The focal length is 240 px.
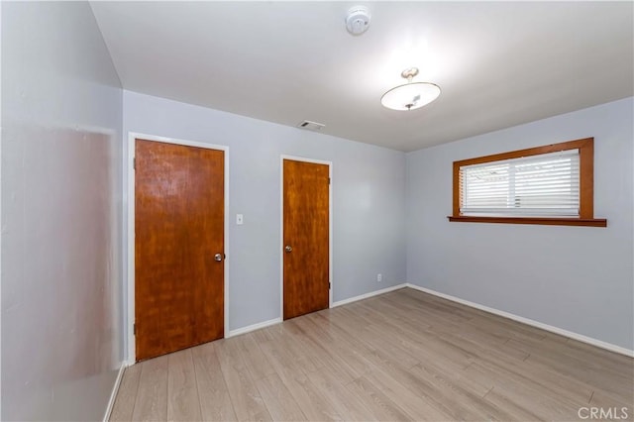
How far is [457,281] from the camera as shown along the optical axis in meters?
3.66

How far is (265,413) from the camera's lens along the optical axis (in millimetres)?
1677

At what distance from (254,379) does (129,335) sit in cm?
119

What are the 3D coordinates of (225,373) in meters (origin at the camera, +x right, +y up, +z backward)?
(-0.78, -1.38, -2.07)

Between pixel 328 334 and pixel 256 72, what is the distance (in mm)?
2665

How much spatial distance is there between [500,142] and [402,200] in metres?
1.66

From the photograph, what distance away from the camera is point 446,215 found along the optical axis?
3822mm

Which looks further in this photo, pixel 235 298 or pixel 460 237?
pixel 460 237

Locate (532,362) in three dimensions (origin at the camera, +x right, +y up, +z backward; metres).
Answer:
(1.96, -1.37, -2.21)

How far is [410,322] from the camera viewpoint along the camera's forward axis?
301 cm

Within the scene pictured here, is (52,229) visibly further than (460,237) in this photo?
No

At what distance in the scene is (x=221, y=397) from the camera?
181 cm

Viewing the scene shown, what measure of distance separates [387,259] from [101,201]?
3773 mm

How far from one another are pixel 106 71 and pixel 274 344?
2667mm

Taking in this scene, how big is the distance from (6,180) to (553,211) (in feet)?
13.7

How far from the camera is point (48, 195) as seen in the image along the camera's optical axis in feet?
2.96

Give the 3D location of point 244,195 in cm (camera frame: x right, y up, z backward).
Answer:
(-82, 17, -274)

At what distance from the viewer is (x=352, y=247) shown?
3.71 metres

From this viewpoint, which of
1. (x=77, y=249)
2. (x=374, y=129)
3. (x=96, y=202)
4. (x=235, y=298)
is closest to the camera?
(x=77, y=249)

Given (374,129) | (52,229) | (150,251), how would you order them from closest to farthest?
(52,229)
(150,251)
(374,129)

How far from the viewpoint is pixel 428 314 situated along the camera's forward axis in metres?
3.23

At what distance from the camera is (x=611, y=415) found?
5.40ft

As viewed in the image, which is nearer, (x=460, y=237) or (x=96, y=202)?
(x=96, y=202)
